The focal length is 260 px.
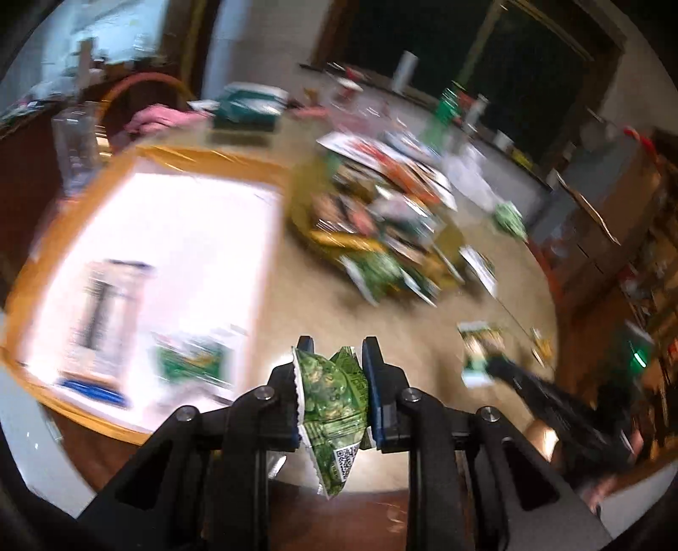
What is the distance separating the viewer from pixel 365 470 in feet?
0.59

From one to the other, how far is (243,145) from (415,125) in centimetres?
137.9

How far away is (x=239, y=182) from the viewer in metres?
0.31

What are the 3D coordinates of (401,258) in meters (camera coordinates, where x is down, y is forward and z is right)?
(-0.026, 0.310, 0.080)

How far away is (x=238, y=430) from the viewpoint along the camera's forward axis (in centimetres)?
6.1

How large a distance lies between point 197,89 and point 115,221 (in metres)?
1.72

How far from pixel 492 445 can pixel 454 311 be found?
31.2cm

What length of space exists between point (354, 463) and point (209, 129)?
66.5 cm

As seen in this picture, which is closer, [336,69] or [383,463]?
[383,463]

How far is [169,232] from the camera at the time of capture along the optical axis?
0.23 m

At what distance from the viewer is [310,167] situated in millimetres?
427

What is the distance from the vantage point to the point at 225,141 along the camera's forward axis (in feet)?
1.51

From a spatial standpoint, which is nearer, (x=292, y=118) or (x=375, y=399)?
(x=375, y=399)

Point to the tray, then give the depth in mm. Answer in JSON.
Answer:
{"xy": [254, 170], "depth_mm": 303}

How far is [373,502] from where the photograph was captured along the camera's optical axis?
15.9cm

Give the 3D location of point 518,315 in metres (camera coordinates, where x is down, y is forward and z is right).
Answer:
(0.064, 0.387, 0.330)

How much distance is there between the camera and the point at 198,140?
0.44 metres

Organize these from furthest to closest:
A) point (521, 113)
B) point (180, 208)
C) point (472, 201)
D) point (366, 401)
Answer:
point (521, 113), point (472, 201), point (180, 208), point (366, 401)

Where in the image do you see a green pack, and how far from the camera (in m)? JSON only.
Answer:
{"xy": [333, 399], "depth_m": 0.082}
